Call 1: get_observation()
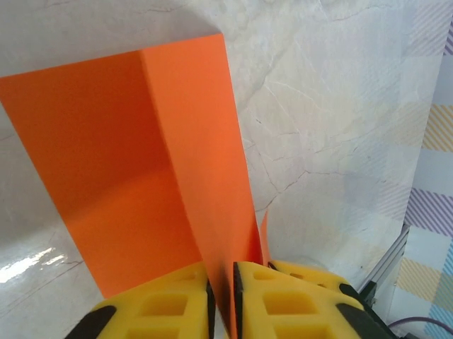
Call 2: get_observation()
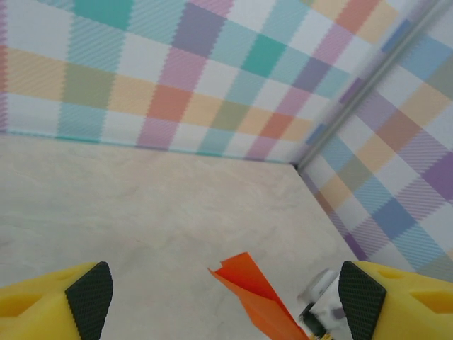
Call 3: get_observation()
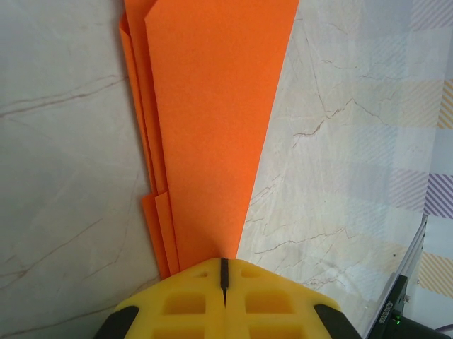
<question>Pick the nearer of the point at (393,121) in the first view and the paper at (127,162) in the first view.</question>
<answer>The paper at (127,162) in the first view</answer>
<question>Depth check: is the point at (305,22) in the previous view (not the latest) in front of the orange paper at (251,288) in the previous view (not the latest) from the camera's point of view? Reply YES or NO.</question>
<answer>NO</answer>
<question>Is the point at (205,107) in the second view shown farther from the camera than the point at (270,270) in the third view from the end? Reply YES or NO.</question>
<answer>YES</answer>
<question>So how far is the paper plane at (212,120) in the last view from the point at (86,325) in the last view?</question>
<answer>~0.060 meters</answer>
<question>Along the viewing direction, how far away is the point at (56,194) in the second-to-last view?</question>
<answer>~0.495 meters</answer>
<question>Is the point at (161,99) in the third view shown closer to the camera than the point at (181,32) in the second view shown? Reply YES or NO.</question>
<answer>YES</answer>
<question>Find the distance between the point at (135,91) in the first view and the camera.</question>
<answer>~0.098 meters</answer>
